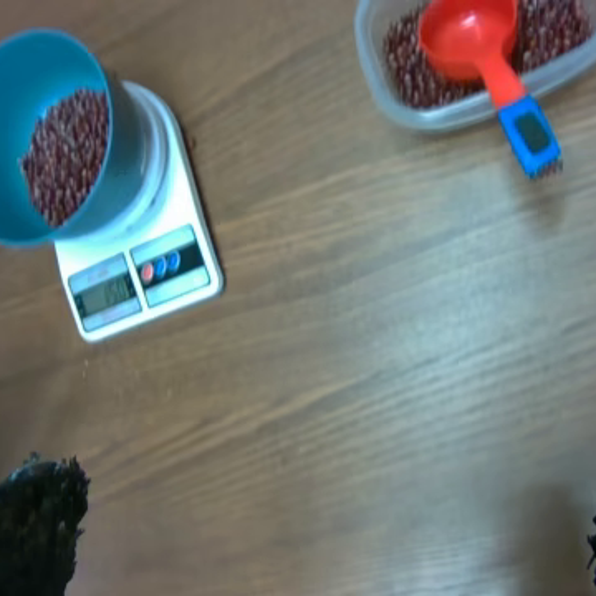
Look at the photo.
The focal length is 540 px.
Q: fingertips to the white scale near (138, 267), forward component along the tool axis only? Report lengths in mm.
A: 366
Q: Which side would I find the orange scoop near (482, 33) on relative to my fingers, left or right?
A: right
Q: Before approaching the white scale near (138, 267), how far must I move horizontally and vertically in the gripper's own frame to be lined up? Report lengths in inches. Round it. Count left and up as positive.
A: +7, -4
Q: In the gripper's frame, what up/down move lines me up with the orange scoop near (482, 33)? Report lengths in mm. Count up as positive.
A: +82
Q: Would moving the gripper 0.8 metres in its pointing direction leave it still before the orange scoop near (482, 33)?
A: no
